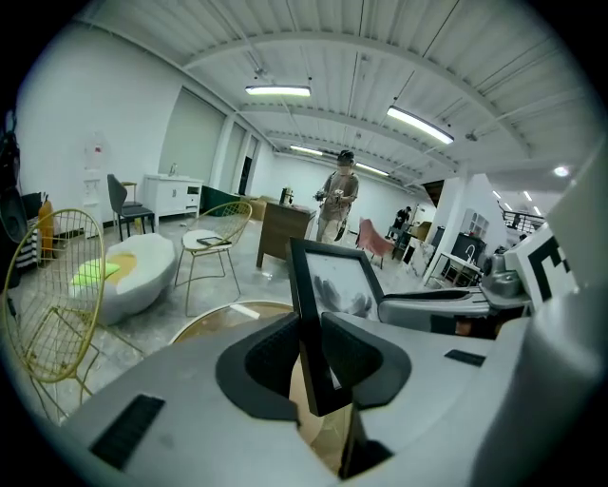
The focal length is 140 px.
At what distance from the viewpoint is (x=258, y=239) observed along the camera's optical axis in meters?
2.419

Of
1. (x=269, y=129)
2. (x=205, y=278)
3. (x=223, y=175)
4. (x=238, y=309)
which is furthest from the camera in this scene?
(x=269, y=129)

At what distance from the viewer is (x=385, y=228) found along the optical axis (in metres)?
5.026

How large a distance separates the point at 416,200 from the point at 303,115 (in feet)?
16.419

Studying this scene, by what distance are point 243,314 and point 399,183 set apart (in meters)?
6.137

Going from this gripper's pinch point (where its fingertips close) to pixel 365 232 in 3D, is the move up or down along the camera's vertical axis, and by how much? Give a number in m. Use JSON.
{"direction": "up", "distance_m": 0.276}

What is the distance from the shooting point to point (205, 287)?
102.6cm

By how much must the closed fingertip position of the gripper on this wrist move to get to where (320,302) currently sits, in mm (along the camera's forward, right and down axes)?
(7, 4, -3)

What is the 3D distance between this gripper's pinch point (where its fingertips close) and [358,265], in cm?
7.3

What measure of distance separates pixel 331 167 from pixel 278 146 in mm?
2174

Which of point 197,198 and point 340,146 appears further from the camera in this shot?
point 340,146

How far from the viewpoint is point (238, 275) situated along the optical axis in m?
1.333

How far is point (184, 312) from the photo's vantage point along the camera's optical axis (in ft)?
2.436

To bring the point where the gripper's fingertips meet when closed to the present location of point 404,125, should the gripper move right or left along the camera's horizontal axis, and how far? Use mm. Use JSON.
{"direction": "right", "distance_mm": 1870}

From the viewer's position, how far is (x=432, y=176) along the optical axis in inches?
123.78

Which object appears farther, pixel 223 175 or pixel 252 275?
pixel 223 175

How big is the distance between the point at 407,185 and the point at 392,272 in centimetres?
380.7

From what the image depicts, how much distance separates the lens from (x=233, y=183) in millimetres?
3984

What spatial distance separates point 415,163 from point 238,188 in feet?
17.833

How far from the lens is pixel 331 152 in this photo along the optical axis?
4597 mm

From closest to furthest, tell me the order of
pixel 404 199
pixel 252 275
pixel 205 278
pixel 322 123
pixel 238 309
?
pixel 238 309 < pixel 205 278 < pixel 252 275 < pixel 322 123 < pixel 404 199

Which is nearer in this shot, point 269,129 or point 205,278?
point 205,278

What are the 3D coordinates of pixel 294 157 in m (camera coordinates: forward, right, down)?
(4.929, -0.489, -3.283)

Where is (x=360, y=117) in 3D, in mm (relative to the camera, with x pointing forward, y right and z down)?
(2284, 1099, -2612)

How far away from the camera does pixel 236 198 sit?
10.939ft

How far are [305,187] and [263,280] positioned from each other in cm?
454.6

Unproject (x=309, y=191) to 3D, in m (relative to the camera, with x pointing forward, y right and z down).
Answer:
(5.193, 0.084, -1.975)
